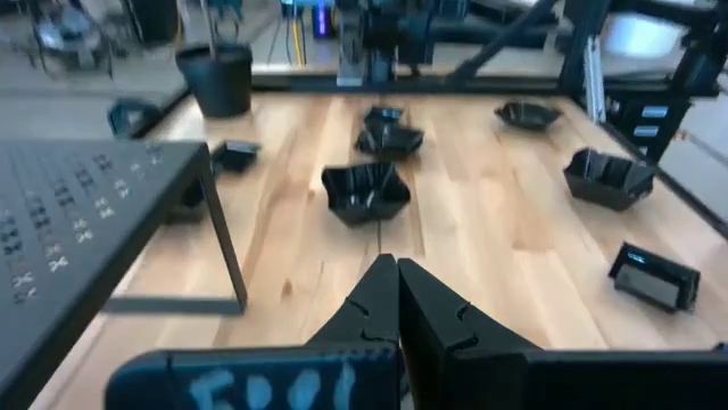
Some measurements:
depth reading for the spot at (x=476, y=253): 31 centimetres
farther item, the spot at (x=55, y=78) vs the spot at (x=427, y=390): the spot at (x=55, y=78)
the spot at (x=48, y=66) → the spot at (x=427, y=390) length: 373 centimetres
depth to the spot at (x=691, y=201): 36 centimetres
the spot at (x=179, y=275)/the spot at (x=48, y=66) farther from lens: the spot at (x=48, y=66)
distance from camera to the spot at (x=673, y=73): 69 centimetres
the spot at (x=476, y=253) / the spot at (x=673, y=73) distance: 69 centimetres
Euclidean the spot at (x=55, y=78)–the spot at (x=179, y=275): 321 centimetres
